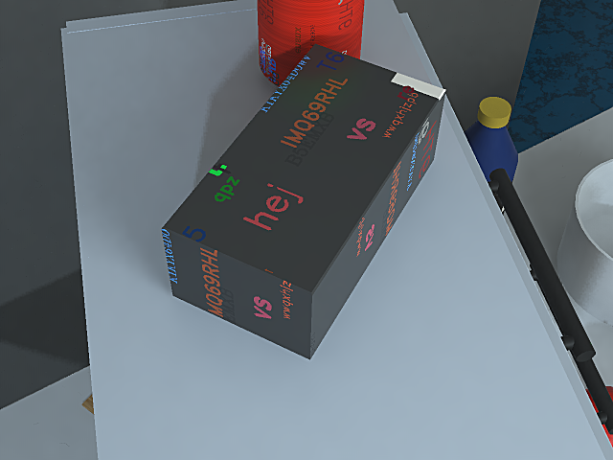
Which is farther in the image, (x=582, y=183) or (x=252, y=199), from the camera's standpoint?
(x=582, y=183)

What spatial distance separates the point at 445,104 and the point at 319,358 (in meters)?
0.202

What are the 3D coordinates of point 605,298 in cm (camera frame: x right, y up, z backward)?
(30.7, -7.0, -93.4)

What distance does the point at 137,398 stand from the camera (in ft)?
1.328

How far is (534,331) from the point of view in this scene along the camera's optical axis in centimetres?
43.0

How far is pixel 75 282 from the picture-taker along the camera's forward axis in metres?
1.237

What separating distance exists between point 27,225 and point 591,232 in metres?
0.670

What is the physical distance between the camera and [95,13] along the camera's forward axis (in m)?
0.960

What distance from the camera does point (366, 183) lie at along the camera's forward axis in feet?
1.370

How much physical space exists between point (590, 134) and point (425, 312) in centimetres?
78.1

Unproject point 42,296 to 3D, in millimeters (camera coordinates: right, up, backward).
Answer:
(-353, -89, -1220)

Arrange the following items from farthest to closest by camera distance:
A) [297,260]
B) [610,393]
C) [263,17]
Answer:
[610,393] > [263,17] > [297,260]

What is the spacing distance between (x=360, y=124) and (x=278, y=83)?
3.92 inches

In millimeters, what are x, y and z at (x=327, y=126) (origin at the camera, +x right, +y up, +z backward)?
(10, 50, -441)

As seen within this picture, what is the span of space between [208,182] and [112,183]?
0.091 m

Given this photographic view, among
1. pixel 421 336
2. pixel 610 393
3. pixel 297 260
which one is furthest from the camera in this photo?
pixel 610 393

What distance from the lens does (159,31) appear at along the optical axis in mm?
567

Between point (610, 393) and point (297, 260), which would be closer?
point (297, 260)

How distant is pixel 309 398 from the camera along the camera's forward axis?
40.6 centimetres

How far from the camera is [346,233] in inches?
15.70

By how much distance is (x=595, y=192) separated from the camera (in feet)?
3.309

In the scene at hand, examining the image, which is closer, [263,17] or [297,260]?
[297,260]
